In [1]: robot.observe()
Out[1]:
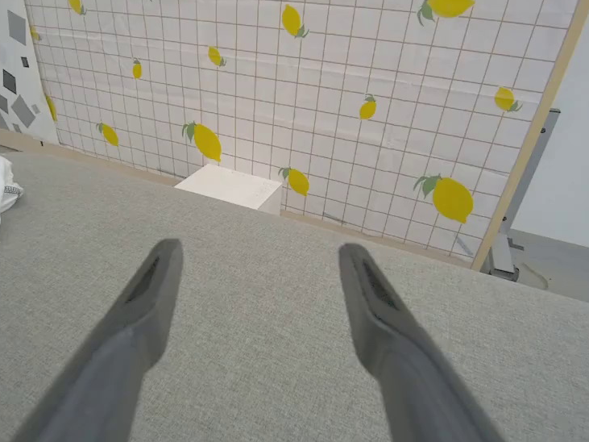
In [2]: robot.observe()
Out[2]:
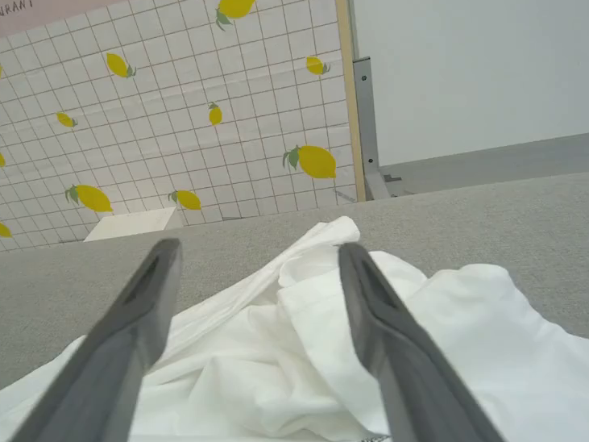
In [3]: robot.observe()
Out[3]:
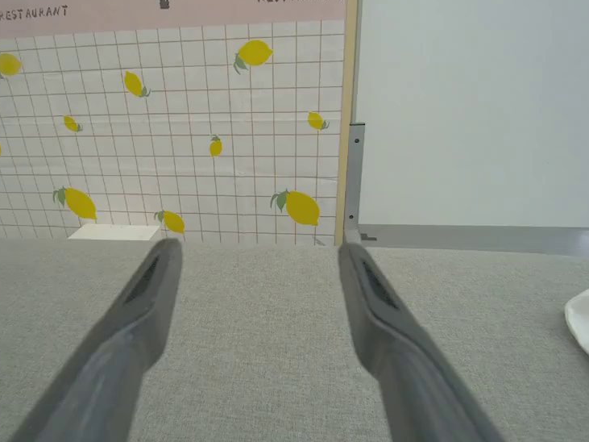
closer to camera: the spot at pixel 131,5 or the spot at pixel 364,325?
The spot at pixel 364,325
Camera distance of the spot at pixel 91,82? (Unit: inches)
34.3 inches
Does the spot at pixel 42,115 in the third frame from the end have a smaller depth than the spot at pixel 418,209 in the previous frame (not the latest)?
No
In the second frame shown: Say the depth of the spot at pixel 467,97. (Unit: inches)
40.3 inches
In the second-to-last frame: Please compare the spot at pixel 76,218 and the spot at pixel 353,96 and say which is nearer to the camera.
The spot at pixel 353,96
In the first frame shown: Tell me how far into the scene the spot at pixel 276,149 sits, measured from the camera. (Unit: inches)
37.6 inches
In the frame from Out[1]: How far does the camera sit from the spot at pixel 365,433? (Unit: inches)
9.0 inches
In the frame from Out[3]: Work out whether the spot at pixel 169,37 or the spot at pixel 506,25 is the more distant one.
The spot at pixel 506,25
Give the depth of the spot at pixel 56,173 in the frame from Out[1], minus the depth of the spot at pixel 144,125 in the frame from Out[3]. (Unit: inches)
-17.1 inches
